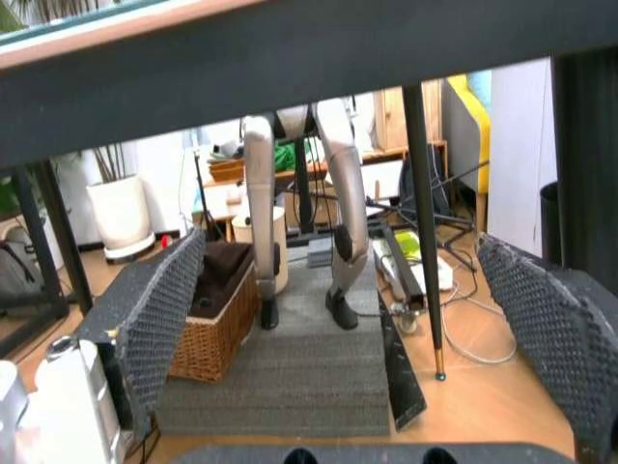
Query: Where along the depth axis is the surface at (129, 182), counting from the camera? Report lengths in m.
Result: In this image, the depth of the surface at (129, 182) is roughly 2.327 m.
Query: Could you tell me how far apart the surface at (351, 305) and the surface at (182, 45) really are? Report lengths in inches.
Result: The Euclidean distance from the surface at (351, 305) to the surface at (182, 45) measures 44.9 in.
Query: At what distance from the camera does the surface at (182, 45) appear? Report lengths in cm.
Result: From where the picture was taken, the surface at (182, 45) is about 16.0 cm away.
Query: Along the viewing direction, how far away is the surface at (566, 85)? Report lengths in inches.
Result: Measured from the camera, the surface at (566, 85) is 6.6 in away.
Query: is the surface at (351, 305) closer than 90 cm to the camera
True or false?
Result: False
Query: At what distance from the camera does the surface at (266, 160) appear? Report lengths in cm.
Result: From the lens, the surface at (266, 160) is about 93.6 cm away.
